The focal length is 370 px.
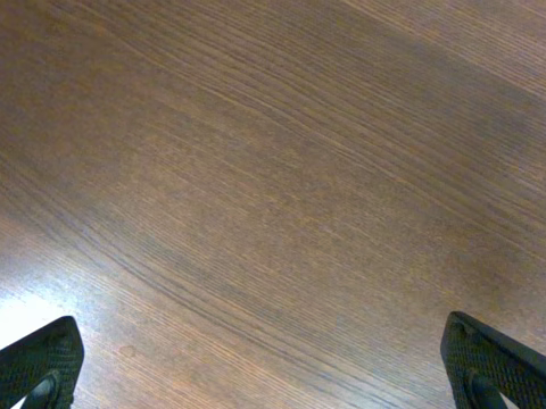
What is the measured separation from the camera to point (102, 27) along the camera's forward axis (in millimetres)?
298

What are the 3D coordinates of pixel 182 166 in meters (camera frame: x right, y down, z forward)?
(-0.072, -0.030, 0.294)

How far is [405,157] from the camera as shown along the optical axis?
28.1 centimetres

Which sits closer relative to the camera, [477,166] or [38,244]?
[477,166]

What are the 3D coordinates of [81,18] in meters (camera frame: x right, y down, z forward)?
(-0.159, -0.154, 0.300)

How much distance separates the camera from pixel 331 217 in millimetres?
286

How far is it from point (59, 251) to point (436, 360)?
314mm

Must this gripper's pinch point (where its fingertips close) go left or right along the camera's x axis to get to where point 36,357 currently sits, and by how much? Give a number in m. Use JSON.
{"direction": "left", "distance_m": 0.046}

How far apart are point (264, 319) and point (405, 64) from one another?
22.5 cm

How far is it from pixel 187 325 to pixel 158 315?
0.025 m

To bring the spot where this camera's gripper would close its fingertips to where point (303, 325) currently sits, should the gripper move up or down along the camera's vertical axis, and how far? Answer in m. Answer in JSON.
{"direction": "down", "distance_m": 0.061}

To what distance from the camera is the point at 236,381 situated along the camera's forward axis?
294mm

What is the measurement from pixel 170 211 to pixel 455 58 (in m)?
0.249

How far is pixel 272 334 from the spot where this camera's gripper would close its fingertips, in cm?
20.8

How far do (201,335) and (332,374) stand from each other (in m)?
0.107

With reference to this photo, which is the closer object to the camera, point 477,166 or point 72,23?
point 477,166

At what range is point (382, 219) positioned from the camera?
0.283 m

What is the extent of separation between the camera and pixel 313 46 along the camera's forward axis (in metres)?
0.286

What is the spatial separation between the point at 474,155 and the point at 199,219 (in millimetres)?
215

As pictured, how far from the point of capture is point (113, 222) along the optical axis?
299mm

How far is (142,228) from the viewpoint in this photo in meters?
0.298

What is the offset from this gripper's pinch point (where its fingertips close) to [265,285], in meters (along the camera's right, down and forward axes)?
(-0.003, 0.030, 0.196)

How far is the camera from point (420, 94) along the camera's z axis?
11.02 inches

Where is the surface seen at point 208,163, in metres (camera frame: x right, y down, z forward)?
(-0.051, -0.033, 0.293)

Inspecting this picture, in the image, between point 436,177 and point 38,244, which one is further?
point 38,244
